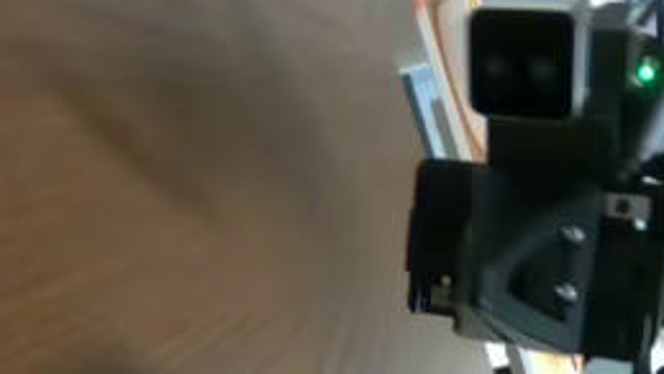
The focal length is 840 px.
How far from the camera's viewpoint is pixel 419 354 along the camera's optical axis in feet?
2.270

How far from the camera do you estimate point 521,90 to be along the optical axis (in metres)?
0.308

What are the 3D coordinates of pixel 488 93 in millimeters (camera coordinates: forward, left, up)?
(314, -59, 34)

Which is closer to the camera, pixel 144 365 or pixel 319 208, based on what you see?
pixel 144 365

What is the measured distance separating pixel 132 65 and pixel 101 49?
22 millimetres

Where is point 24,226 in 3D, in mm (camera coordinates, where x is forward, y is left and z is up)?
(288, 103, -14)

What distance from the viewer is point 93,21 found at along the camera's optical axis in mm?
373

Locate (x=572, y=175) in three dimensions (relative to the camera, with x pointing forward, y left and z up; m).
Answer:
(0.313, -0.092, 0.004)

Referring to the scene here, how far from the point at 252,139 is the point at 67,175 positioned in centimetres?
18.6

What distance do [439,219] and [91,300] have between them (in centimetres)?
13.7

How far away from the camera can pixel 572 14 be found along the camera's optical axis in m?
0.294

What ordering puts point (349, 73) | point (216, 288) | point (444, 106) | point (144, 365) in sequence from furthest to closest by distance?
point (444, 106)
point (349, 73)
point (216, 288)
point (144, 365)

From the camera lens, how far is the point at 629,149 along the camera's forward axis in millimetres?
370

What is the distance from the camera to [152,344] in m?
0.334

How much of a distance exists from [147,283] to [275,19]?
0.305 meters

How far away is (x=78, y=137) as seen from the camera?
33.4cm

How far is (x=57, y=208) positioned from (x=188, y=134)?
0.402ft

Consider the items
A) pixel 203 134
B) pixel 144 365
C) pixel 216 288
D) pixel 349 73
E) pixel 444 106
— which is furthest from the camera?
pixel 444 106

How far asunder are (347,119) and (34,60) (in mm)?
397

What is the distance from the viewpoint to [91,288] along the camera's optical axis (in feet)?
1.019

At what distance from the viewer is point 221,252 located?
0.417m

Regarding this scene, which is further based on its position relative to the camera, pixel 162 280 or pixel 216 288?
pixel 216 288

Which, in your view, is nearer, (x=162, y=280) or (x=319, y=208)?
(x=162, y=280)
